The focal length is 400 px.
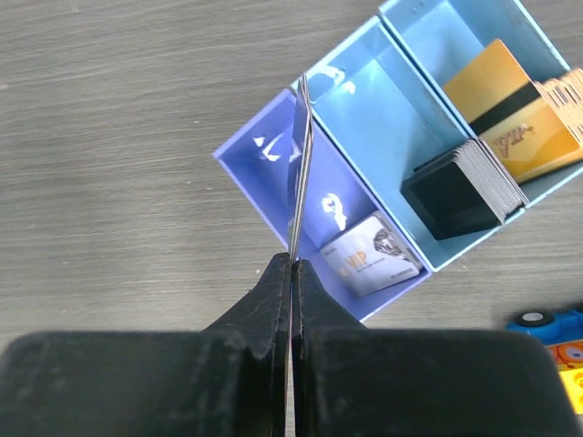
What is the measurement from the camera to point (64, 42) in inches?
15.64

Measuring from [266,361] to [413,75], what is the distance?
0.27 meters

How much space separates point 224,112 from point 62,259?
0.23 m

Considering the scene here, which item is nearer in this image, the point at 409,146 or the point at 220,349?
the point at 220,349

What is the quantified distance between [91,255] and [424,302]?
0.34 metres

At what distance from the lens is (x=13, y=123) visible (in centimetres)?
41.6

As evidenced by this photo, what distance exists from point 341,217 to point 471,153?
131mm

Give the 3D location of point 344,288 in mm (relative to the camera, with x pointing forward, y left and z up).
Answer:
(350, -47, -62)

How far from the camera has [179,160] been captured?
38.4cm

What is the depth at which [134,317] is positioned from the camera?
408 millimetres

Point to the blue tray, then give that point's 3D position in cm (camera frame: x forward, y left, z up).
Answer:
(269, 182), at (36.1, 2.0, 3.3)

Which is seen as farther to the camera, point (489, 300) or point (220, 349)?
point (489, 300)

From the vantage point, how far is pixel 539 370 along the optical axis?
0.03 meters

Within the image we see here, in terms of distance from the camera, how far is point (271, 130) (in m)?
0.33

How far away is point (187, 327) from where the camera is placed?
398 millimetres

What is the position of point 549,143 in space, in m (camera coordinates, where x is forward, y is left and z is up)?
(0.262, -0.176, 0.051)

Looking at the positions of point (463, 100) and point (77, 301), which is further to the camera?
point (77, 301)

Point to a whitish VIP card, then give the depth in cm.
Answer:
[370, 255], 31.0 cm

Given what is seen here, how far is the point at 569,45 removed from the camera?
0.31 m

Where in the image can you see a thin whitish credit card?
[301, 164]
